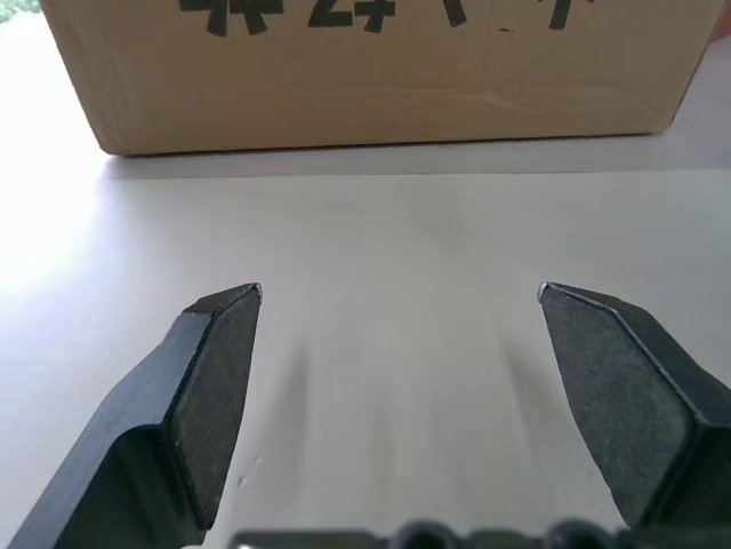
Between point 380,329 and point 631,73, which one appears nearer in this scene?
point 380,329

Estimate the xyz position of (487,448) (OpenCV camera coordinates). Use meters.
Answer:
(0.031, 0.045, 0.116)

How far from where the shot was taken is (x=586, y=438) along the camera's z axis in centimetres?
8.3

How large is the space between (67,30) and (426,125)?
160 millimetres

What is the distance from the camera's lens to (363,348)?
0.458 ft

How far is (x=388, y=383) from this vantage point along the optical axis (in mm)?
131

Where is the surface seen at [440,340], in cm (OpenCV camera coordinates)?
(2.3, 2.0, 14.2)

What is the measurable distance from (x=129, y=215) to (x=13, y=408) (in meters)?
0.093

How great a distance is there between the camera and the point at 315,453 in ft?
0.382

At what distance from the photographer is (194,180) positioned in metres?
0.213

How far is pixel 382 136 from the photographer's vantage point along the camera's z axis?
22.6cm

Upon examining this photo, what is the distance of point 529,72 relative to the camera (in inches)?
8.18

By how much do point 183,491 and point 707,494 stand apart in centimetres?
7.2

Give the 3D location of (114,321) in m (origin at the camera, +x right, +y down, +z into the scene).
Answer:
(-0.084, 0.015, 0.149)

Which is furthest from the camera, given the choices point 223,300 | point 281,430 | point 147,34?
point 147,34

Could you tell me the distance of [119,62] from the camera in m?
0.193

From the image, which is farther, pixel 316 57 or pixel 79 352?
pixel 316 57

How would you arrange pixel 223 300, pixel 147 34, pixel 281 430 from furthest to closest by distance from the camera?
pixel 147 34 → pixel 281 430 → pixel 223 300

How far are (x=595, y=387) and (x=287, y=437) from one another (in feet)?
0.253

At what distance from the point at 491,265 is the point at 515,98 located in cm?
9.9

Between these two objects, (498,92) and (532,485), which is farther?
(498,92)

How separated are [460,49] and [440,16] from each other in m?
0.017

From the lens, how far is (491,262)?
0.168 meters
